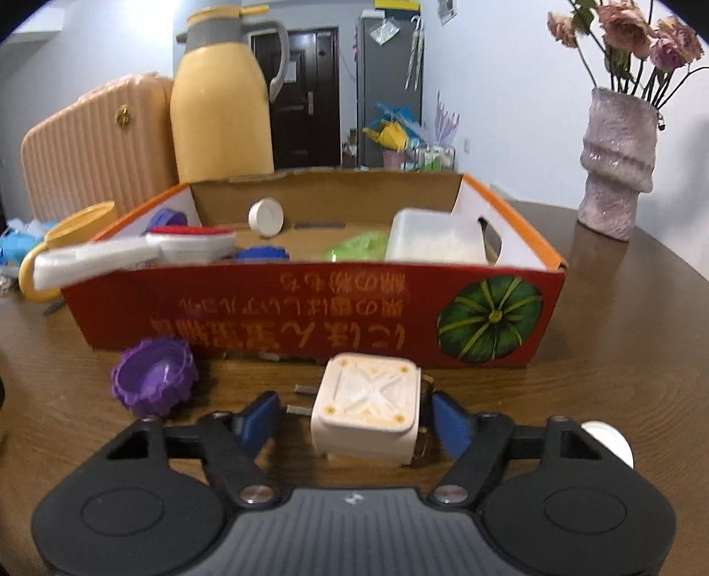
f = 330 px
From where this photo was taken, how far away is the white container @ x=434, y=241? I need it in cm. About 20.2 centimeters from the camera.
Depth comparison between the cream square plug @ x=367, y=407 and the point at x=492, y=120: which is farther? The farther one is the point at x=492, y=120.
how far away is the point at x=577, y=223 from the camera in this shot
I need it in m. Estimated at 0.446 meters.
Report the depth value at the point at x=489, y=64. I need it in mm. Maybe 1103 millimeters.
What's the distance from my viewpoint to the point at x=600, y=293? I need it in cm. Looks like 26.5 centimeters.
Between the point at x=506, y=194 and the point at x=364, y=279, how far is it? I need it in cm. Straight line: 133.1 centimeters.
